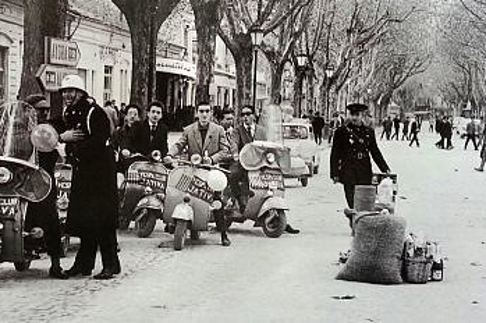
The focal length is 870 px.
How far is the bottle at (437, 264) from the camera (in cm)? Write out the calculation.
Opposite edges: (438, 244), (435, 281)
Real span ≈ 19.9 cm
Apparent span = sqrt((438 - 435)^2 + (281 - 244)^2) = 37 px
Distance = focal length * real span / apparent span = 870 * 19.9 / 37 = 467.9 cm
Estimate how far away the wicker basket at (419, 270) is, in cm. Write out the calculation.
Opposite edges: (403, 266), (432, 266)
Real span ≈ 15.5 cm
Apparent span = 432 - 403 = 29 px
Distance = focal length * real span / apparent span = 870 * 15.5 / 29 = 465.0 cm
